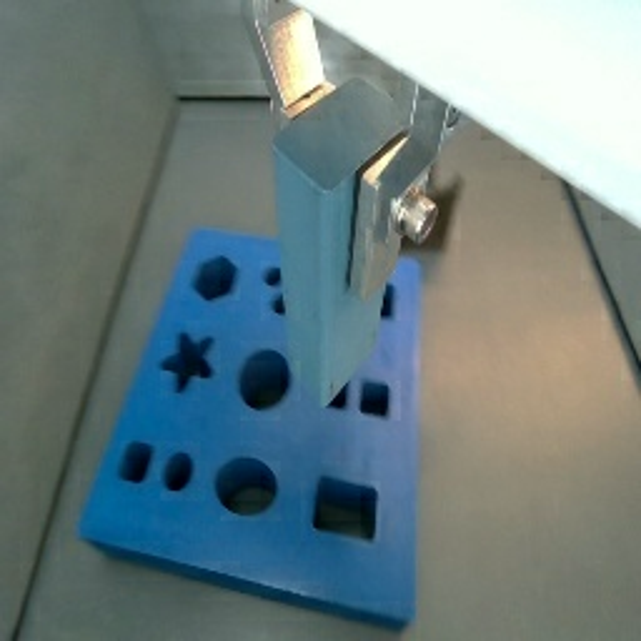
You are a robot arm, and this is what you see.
What depth would a depth sensor at the camera report for the spot at pixel [239, 291], in metres? 0.358
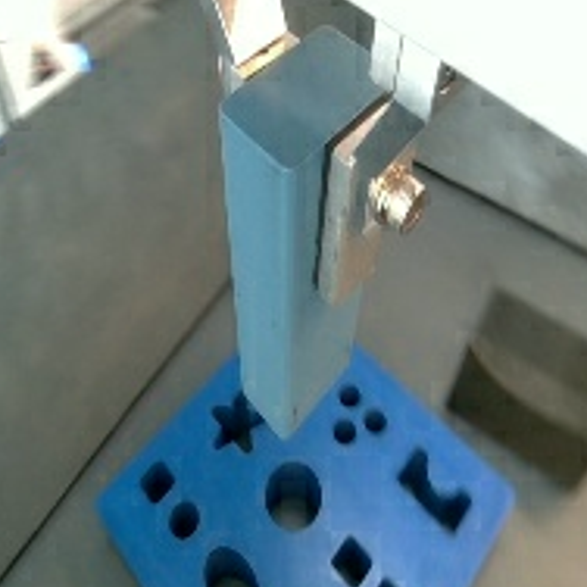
What depth would a depth sensor at the camera report for the spot at pixel [104, 110], in metres? 0.443
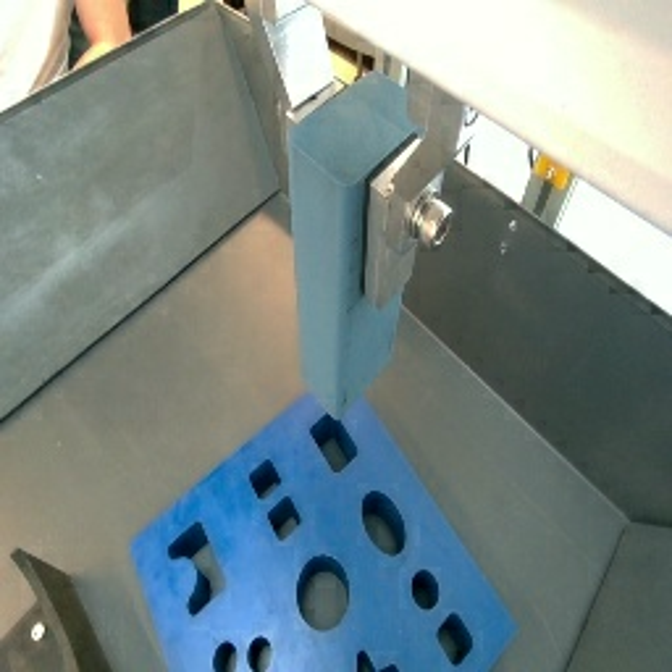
What depth would a depth sensor at the camera report for the spot at pixel [431, 313], in metres? 0.487
